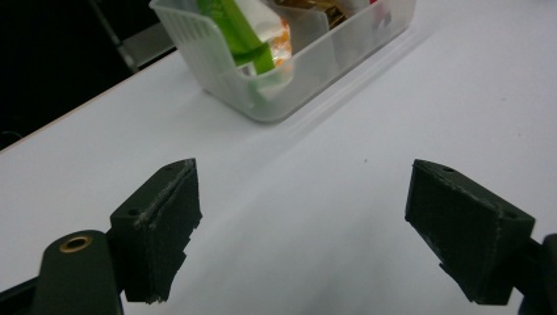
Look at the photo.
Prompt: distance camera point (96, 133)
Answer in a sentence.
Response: The depth is 29.7 centimetres.

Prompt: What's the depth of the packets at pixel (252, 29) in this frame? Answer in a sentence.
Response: That's 20.2 centimetres.

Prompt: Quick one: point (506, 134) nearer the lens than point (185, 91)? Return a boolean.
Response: true

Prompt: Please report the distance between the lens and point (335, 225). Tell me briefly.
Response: 16.8 centimetres or so.

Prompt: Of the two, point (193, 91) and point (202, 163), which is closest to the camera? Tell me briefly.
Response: Going with point (202, 163).

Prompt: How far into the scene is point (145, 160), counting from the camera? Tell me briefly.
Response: Somewhere near 24.8 centimetres.

